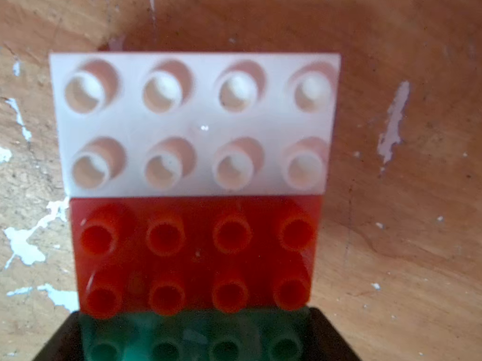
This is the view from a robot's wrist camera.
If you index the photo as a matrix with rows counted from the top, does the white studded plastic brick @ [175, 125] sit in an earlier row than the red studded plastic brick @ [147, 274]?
yes
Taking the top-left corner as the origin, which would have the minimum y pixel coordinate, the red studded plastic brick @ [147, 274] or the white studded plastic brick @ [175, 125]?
the white studded plastic brick
